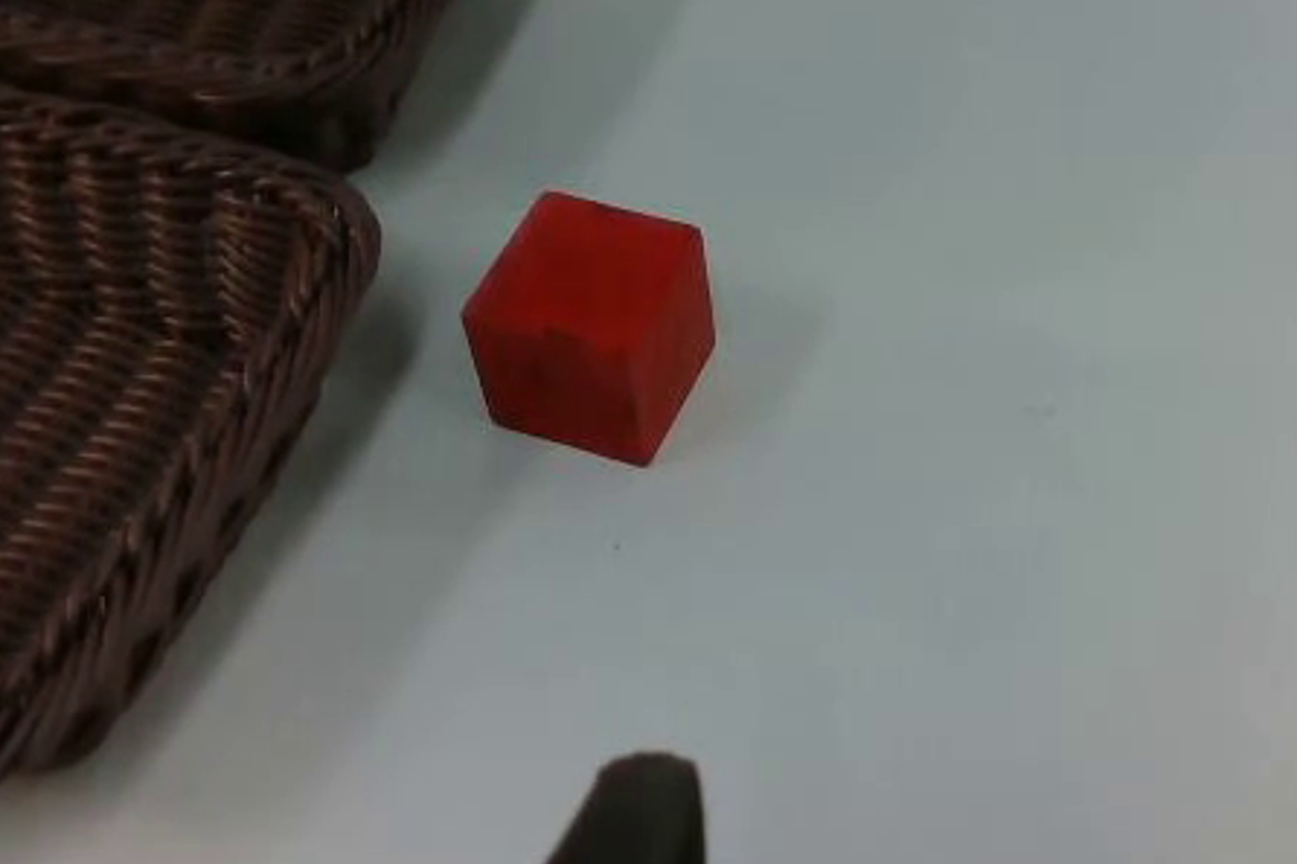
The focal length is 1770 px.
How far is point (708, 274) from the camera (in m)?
0.534
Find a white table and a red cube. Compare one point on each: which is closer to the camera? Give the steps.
White table: pixel (1249, 222), depth ≈ 53.5 cm
Red cube: pixel (591, 327), depth ≈ 45.6 cm
Comparison: 45.6 < 53.5
Answer: red cube
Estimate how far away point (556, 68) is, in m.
0.598
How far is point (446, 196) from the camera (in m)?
0.560
